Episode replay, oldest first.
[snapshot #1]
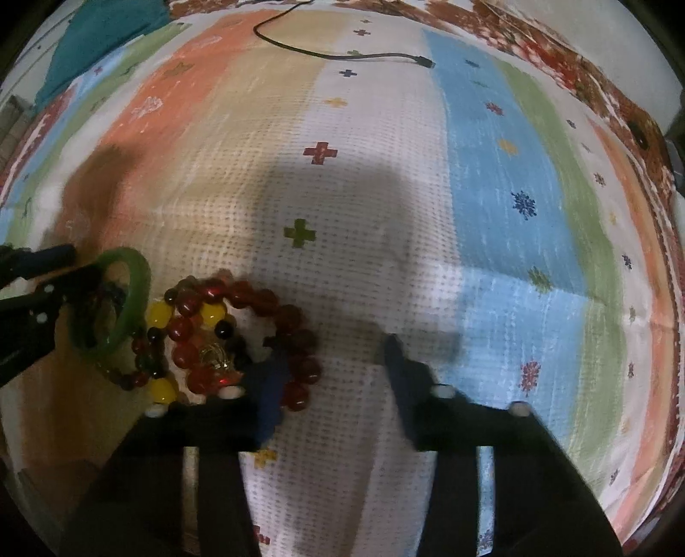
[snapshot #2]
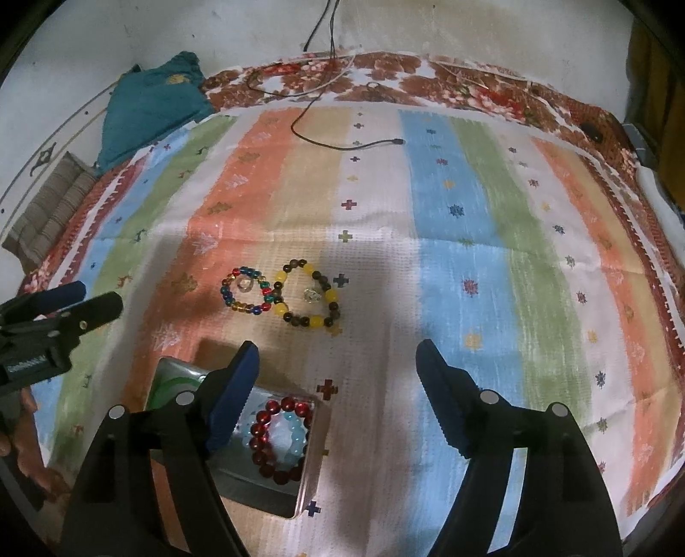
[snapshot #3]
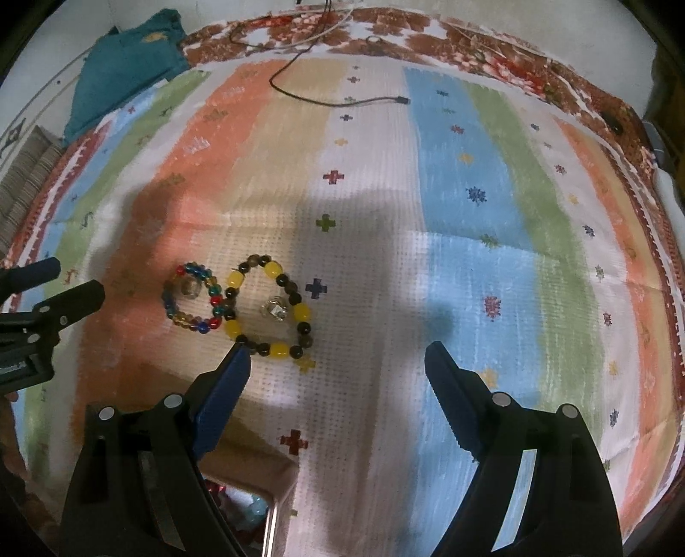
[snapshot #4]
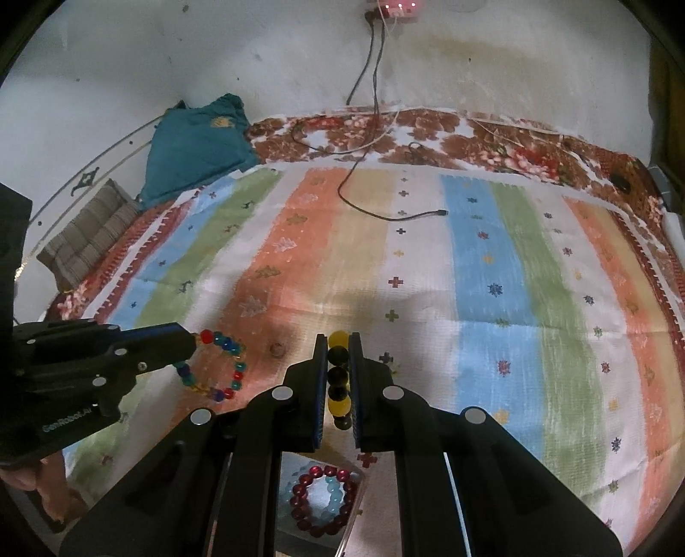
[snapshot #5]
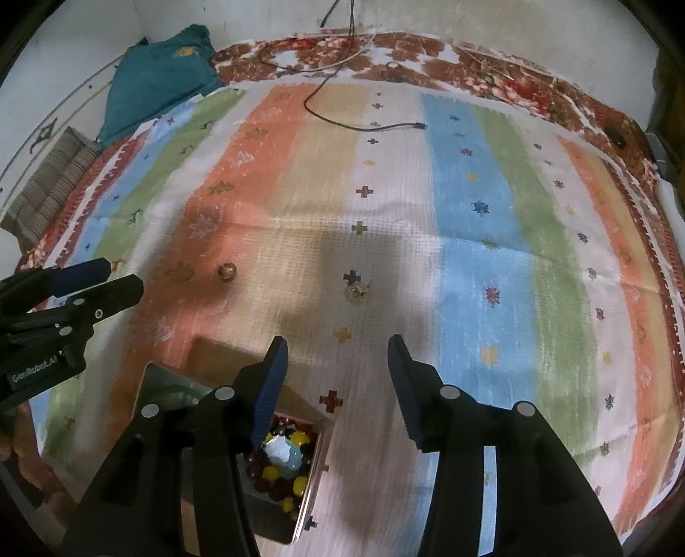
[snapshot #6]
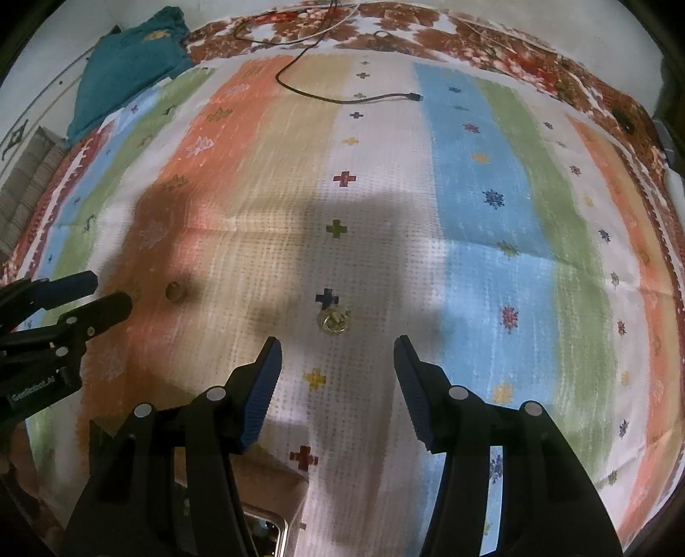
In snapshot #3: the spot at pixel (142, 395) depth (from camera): 16 cm
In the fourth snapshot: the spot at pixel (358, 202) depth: 50 cm
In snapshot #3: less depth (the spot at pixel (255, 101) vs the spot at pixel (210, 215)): the spot at pixel (210, 215)
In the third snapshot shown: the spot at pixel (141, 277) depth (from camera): 20 cm
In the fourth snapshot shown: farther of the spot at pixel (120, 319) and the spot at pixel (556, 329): the spot at pixel (120, 319)
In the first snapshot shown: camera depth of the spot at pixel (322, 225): 13 cm
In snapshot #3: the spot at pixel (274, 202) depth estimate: 23 cm
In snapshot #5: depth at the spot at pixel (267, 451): 18 cm
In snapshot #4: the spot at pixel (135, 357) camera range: 10 cm
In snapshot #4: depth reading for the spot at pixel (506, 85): 57 cm
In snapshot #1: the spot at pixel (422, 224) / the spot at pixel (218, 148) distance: 14 cm
